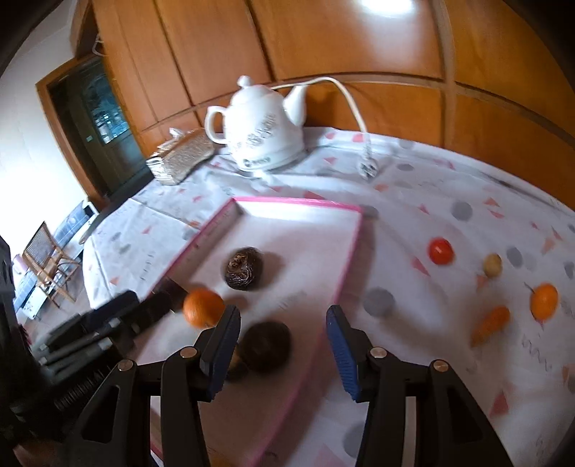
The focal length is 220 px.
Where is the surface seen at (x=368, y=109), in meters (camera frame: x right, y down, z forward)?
(0.170, -0.278, 0.345)

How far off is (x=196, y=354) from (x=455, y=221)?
29.9 centimetres

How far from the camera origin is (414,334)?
0.151 metres

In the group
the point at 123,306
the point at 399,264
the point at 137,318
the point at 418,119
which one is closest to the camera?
the point at 137,318

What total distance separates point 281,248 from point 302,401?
0.165 m

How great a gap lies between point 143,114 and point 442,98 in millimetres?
1285

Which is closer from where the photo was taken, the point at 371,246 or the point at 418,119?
the point at 371,246

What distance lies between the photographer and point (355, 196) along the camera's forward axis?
0.915 ft

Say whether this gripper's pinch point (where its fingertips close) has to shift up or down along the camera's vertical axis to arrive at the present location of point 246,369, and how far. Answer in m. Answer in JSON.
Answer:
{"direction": "down", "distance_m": 0.059}

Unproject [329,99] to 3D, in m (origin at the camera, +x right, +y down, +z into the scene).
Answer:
(0.099, -0.317, 0.377)

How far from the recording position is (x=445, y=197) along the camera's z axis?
0.750 ft

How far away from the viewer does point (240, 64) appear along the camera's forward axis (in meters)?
0.410

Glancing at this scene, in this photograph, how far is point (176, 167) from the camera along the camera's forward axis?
504 mm

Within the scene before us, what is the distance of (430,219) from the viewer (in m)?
0.226

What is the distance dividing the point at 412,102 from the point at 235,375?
1.555 ft

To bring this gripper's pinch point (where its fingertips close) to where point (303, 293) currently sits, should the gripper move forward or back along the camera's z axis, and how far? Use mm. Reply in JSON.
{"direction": "forward", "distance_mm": 76}

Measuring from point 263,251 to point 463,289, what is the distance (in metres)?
0.227

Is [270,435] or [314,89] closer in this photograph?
[270,435]

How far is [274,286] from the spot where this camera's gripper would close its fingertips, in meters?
0.090

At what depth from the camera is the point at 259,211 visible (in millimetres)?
302

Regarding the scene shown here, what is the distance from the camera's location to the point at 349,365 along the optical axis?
7.6 cm

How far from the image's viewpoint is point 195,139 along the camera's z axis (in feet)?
1.699

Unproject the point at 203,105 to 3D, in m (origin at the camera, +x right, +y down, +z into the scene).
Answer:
(-0.264, -0.489, 0.595)

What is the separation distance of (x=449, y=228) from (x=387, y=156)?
0.667 feet

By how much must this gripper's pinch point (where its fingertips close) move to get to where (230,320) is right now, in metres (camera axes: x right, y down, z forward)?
(-0.026, -0.002, -0.027)

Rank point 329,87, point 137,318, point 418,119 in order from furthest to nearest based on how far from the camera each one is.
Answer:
point 329,87 → point 418,119 → point 137,318

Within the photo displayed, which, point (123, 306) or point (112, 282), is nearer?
point (123, 306)
